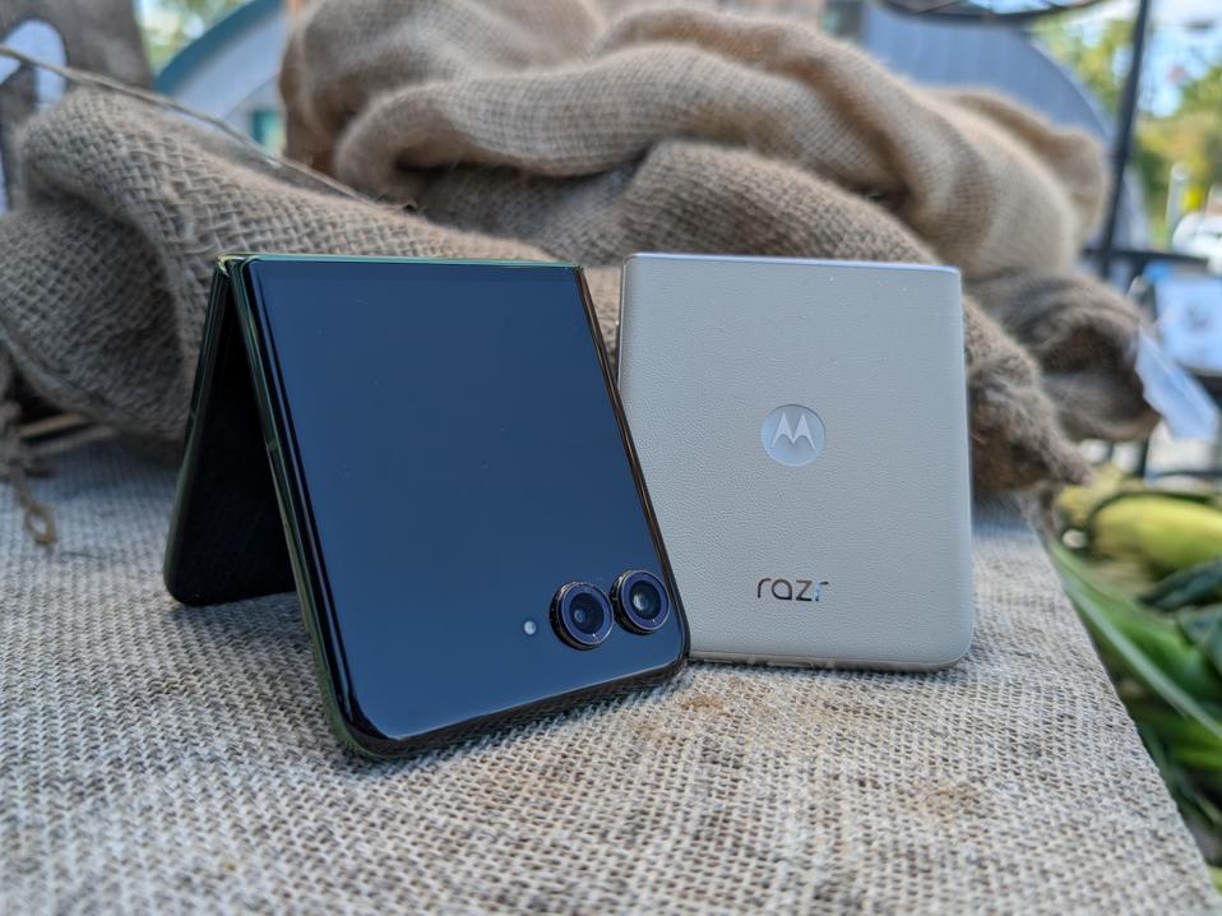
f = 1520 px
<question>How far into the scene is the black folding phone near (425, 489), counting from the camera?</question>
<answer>10.8 in</answer>
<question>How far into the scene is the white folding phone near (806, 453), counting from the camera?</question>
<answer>12.1 in</answer>
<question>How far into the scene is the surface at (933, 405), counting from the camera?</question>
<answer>12.2 in</answer>
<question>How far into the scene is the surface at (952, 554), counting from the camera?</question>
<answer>12.0 in</answer>
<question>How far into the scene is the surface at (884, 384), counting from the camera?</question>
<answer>12.2 in</answer>
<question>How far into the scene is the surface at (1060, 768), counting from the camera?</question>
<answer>10.5 in</answer>
